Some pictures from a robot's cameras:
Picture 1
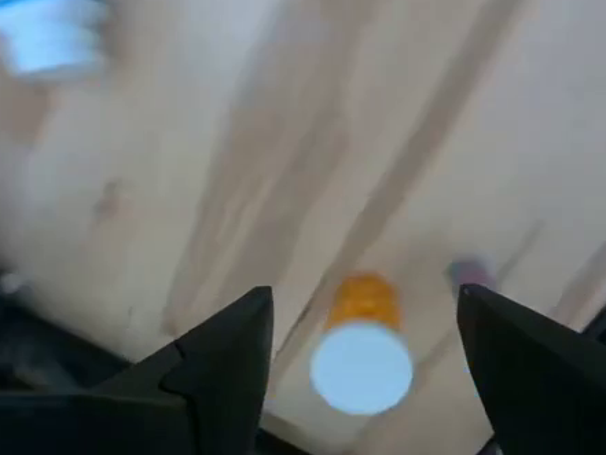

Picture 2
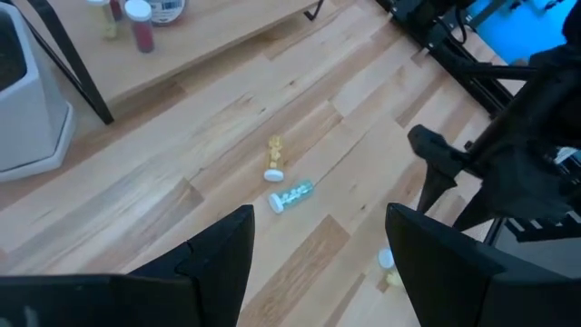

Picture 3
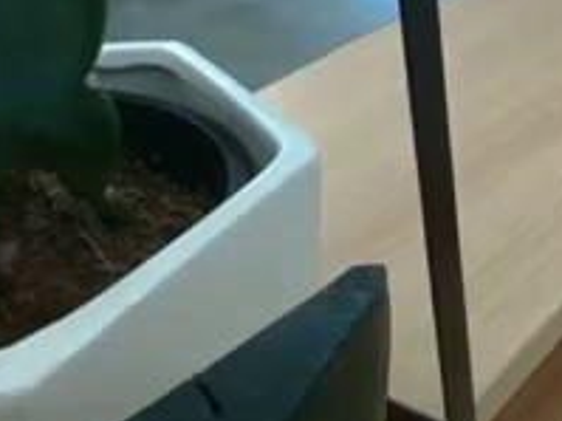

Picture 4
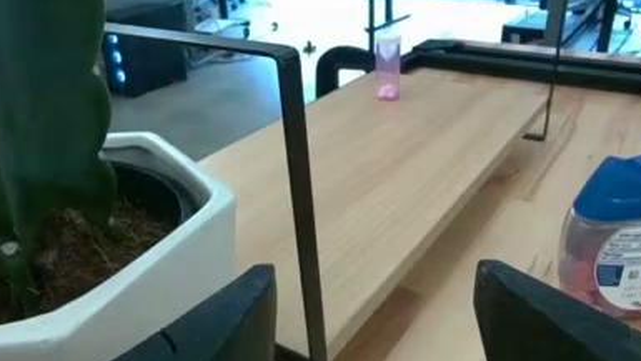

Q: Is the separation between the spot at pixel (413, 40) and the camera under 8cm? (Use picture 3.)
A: Nope
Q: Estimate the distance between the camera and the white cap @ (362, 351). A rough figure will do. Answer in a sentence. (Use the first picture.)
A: The depth is 19cm.
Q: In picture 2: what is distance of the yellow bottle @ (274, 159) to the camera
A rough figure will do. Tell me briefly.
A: Estimated at 43cm.
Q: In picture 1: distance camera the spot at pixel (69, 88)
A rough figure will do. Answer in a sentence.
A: It's roughly 25cm from the lens.
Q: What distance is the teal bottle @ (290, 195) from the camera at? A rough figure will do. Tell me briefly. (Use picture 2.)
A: Somewhere near 41cm.
